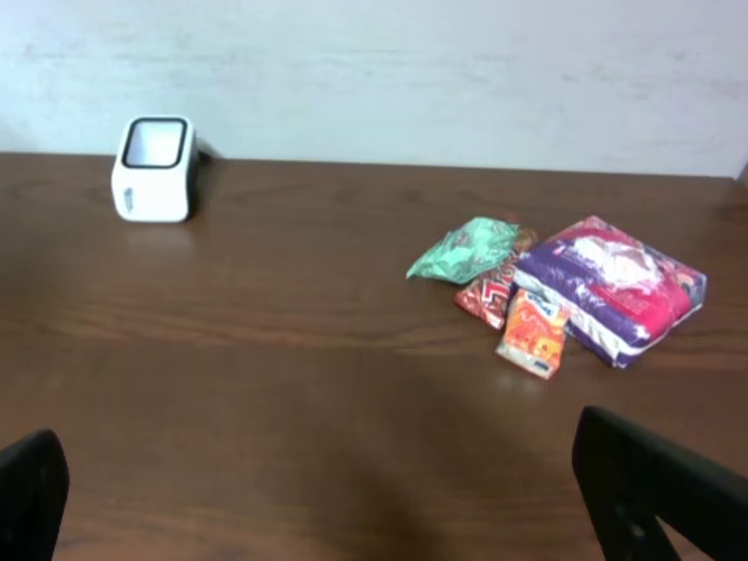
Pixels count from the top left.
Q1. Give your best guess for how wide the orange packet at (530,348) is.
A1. Roughly 5.0 centimeters.

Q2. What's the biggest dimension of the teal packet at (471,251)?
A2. Roughly 10.9 centimeters.

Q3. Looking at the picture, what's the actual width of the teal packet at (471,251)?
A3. Roughly 5.0 centimeters.

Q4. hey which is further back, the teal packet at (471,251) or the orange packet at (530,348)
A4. The teal packet.

